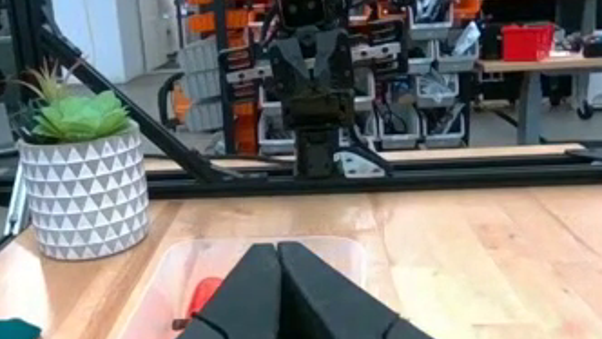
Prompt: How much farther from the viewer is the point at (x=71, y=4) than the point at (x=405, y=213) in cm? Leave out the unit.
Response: 443.8

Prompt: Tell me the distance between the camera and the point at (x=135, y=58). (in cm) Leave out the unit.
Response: 535.2

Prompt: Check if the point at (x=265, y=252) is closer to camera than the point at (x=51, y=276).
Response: yes

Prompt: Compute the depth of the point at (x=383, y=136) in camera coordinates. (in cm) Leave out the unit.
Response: 248.3

